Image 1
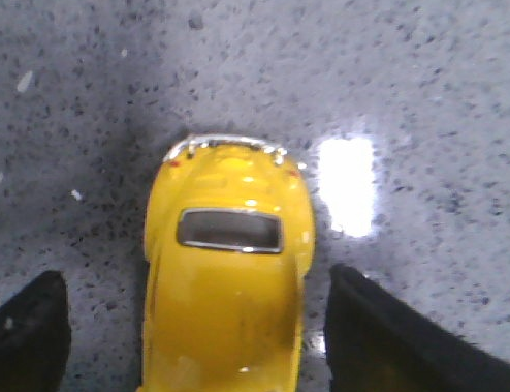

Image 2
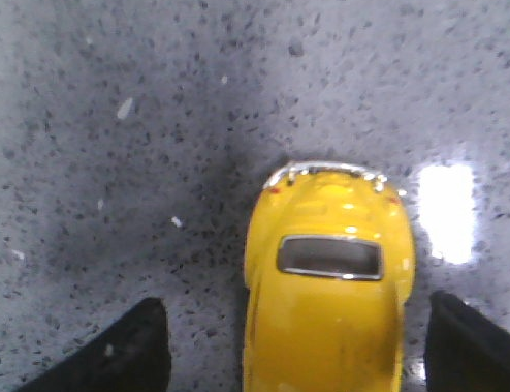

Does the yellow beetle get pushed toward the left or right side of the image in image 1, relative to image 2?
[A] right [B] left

B

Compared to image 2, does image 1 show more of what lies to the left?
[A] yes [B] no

B

